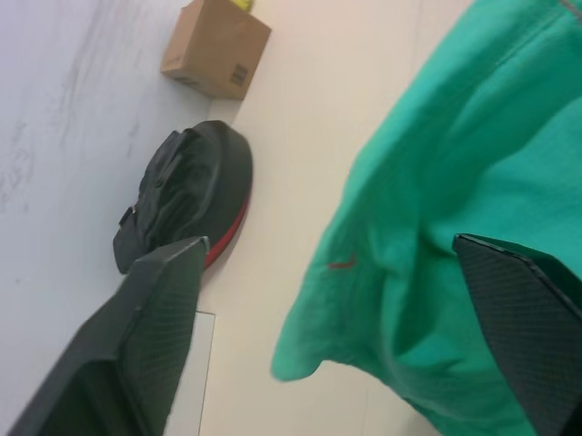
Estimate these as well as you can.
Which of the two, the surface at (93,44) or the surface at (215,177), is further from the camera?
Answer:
The surface at (93,44)
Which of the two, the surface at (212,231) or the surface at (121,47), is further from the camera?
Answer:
The surface at (121,47)
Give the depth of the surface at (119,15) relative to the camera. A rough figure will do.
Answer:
22 inches
